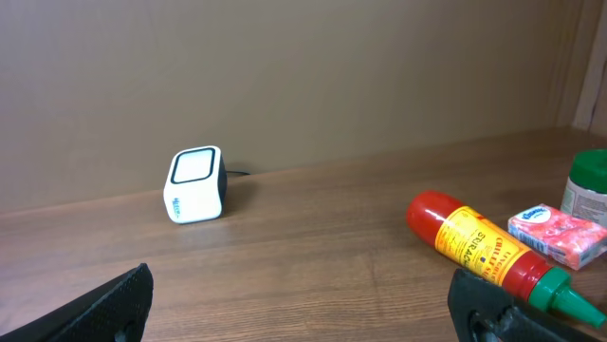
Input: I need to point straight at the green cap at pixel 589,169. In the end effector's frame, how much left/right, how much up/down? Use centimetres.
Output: right by 30.4, down by 6.2
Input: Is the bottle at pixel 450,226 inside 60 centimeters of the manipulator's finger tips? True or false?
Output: true
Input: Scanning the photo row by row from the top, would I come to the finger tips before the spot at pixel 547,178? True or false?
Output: false
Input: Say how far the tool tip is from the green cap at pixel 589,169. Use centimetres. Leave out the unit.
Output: 38.2
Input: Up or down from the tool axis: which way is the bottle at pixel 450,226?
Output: down
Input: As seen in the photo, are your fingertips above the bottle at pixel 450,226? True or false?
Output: false
